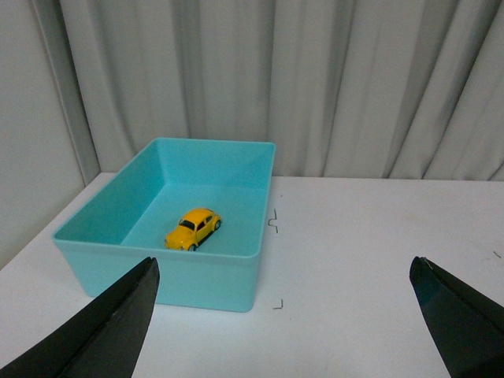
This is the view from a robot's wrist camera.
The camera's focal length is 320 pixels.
In this image, the toy at pixel x=194, y=228 sits on the gripper's left.
Moving straight along its axis, the tool tip reaches the level of the toy at pixel x=194, y=228 after 28.7cm.
